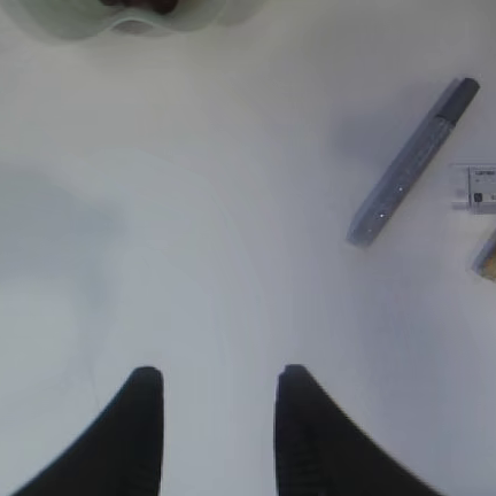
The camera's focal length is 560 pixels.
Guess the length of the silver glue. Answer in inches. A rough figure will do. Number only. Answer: 5
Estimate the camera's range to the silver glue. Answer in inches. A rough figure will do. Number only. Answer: 14
